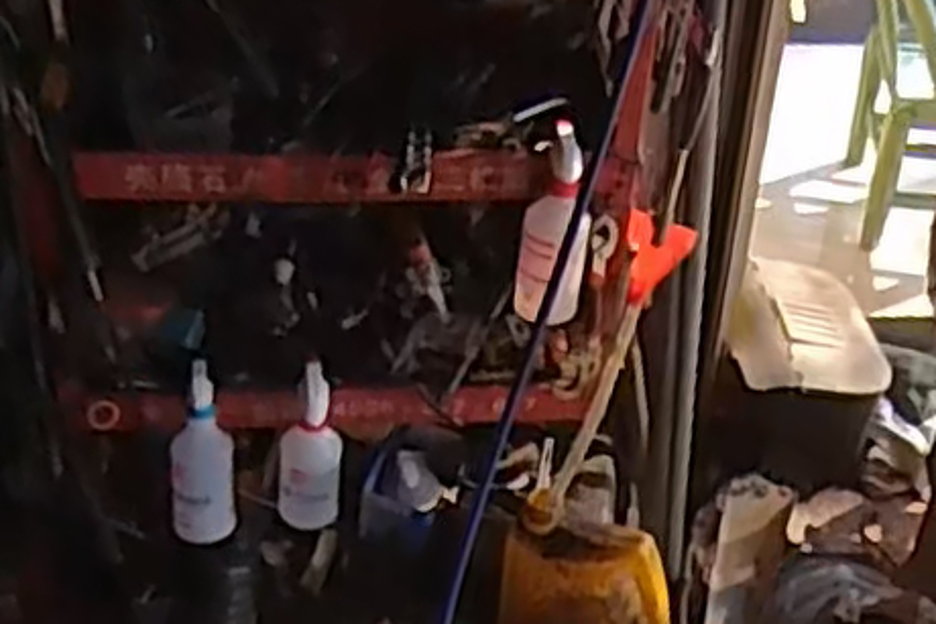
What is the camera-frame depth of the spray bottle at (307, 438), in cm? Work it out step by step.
Opposite edges: (315, 360), (306, 533)
Actual size across the view ≈ 20.6 cm
Size in pixels = √((315 - 306)² + (533 - 360)²) = 173 px
Focal length ≈ 1280 px
Depth = focal length × actual size / size in pixels = 1280 × 20.6 / 173 = 152.4 cm
